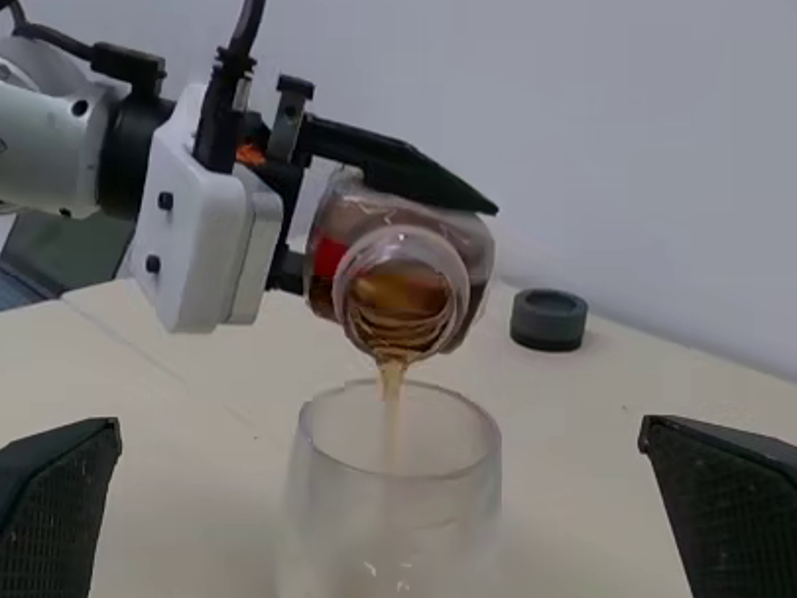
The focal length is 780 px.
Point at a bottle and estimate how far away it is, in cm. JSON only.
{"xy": [398, 270], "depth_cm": 22.1}
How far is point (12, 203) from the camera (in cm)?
27.3
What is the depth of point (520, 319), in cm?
64.9
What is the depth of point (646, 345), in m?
0.659
